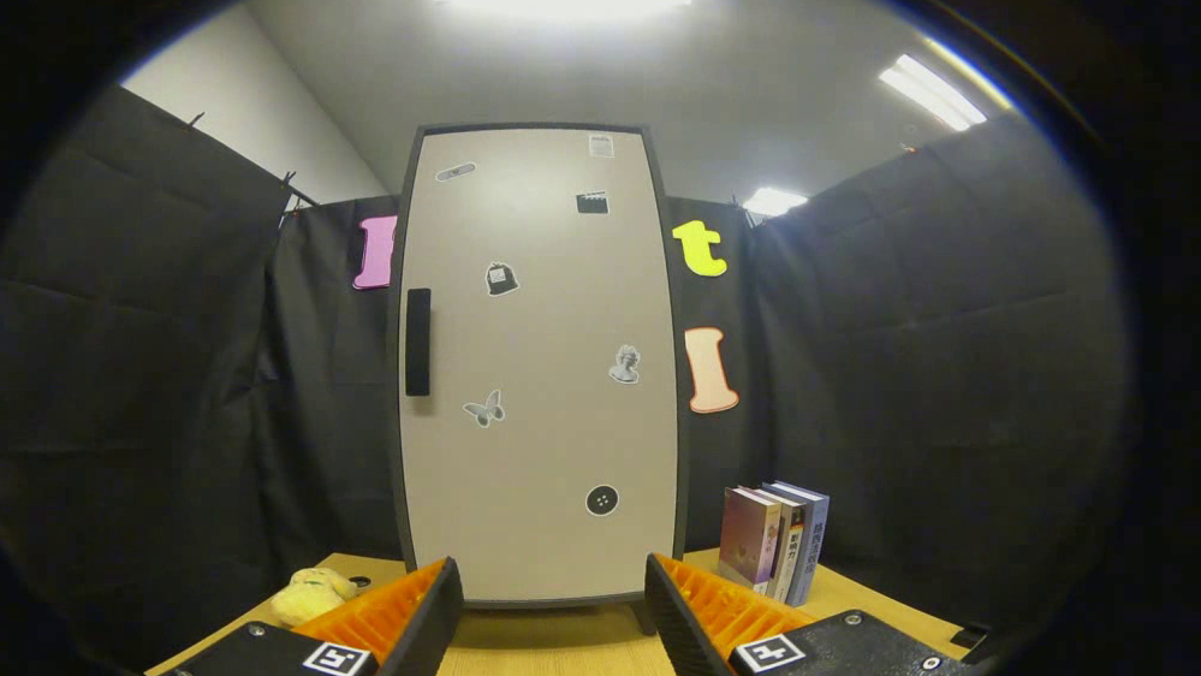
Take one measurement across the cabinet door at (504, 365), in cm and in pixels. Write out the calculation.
Actual size ≈ 34.2 cm
Edge pixels: (398, 368), (676, 362)
Size in the image = √((676 − 398)² + (368 − 362)²) = 278 px
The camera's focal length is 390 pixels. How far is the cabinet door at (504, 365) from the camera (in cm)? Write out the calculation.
Distance = focal length × actual size ÷ size in the image = 390 × 34.2 ÷ 278 = 48.0 cm
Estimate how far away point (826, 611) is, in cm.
44.5
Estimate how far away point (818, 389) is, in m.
1.027
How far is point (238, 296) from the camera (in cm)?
92.7
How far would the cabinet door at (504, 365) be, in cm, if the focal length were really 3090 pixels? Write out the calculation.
Distance = focal length × actual size ÷ size in the image = 3090 × 34.2 ÷ 278 = 380.1 cm
